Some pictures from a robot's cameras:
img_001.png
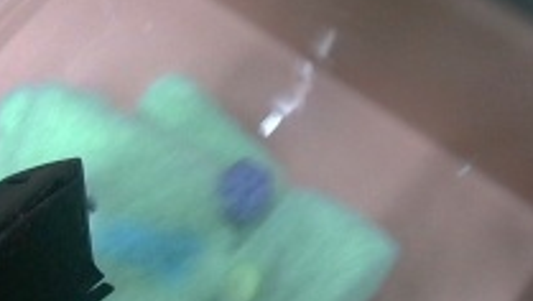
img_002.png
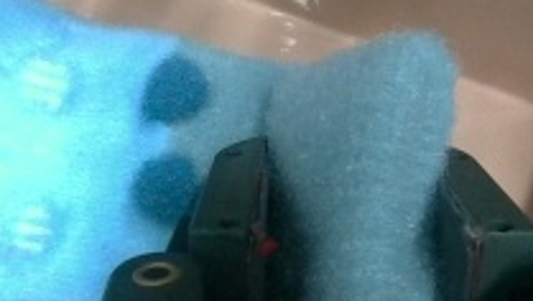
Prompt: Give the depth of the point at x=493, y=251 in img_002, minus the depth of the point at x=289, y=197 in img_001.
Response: -7.8 cm

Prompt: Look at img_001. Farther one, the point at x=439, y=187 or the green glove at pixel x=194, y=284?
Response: the point at x=439, y=187

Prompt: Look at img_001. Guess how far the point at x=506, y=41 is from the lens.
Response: 12.2 cm

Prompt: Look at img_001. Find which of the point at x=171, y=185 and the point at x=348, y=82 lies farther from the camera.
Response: the point at x=348, y=82

